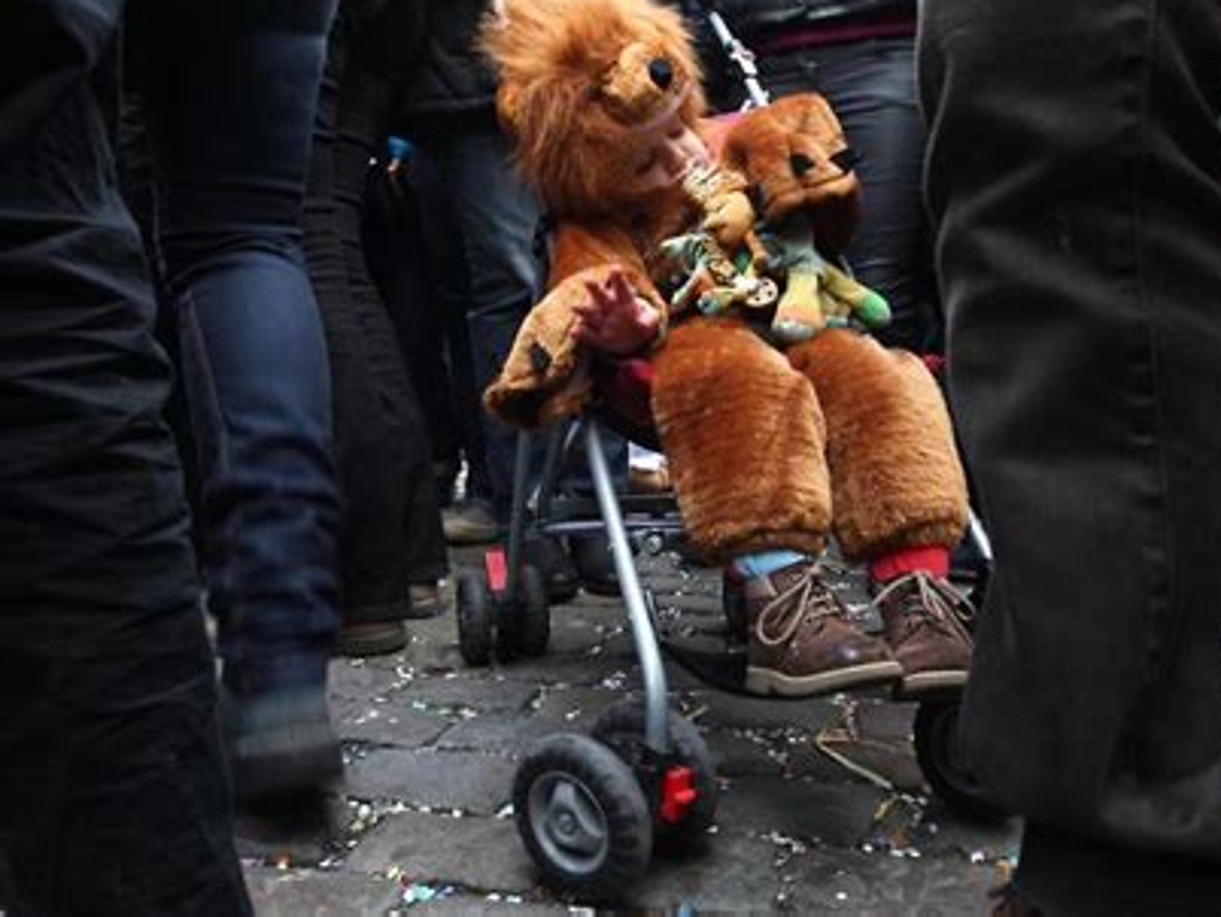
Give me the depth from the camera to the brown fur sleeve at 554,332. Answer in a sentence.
Along the camera's viewing axis, the brown fur sleeve at 554,332 is 1.87 metres out.
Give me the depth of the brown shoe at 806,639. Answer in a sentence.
Along the camera's viewing axis, the brown shoe at 806,639 is 1.74 metres out.
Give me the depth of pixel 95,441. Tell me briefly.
Along the camera's viewing axis, pixel 95,441 is 1.20 metres out.
